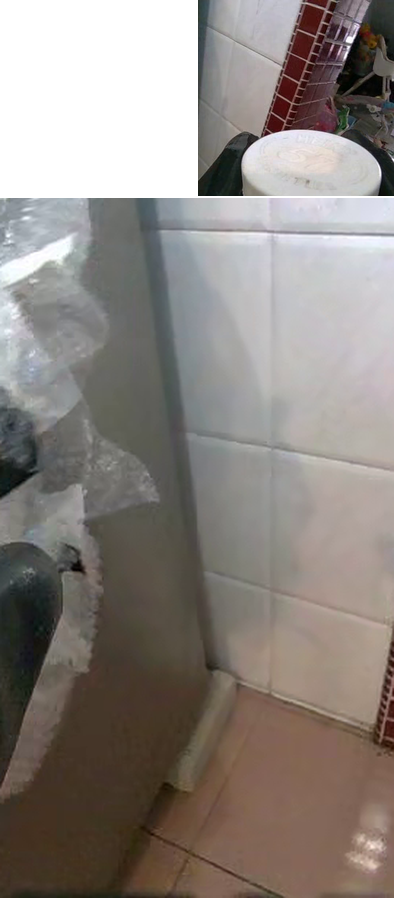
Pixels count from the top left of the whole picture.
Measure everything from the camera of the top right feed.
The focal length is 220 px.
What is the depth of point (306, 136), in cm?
7.7
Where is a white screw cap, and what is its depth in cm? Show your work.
Position in the image: (311, 178)
Opposite edges: (243, 194), (378, 194)
Size in the image = 378 - 243 = 135 px
Actual size ≈ 3.6 cm
Distance = focal length × actual size / size in the image = 220 × 3.6 / 135 = 5.9 cm
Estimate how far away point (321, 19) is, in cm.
38.2
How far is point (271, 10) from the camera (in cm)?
46.0
